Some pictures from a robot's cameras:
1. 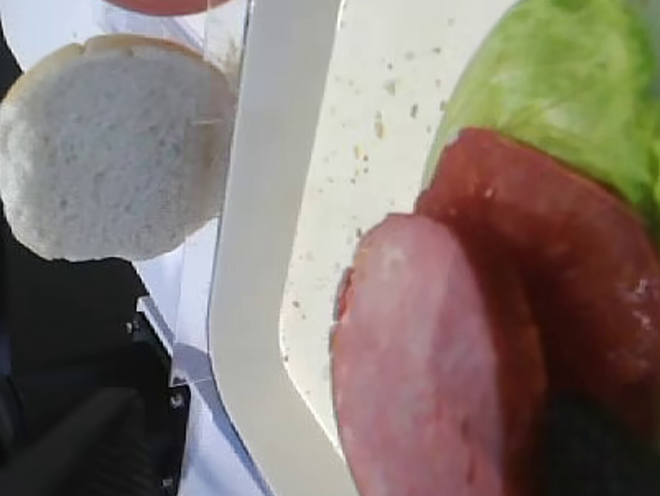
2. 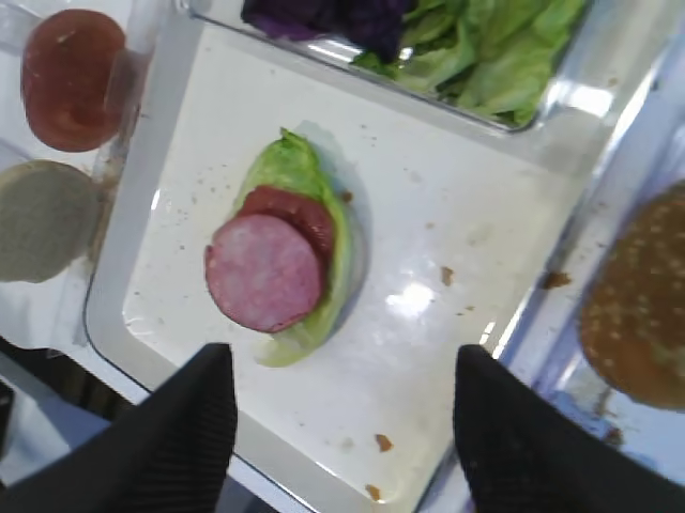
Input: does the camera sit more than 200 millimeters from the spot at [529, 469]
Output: nope
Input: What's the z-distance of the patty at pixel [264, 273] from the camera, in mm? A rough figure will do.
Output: 271 millimeters
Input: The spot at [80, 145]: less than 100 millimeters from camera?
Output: nope
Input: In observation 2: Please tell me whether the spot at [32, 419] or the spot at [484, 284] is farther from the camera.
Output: the spot at [32, 419]
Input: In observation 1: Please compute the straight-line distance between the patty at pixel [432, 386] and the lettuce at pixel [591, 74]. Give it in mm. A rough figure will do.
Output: 58 millimeters
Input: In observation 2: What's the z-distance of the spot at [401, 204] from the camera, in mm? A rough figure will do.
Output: 279 millimeters
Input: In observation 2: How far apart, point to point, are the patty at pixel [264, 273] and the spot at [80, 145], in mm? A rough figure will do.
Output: 158 millimeters
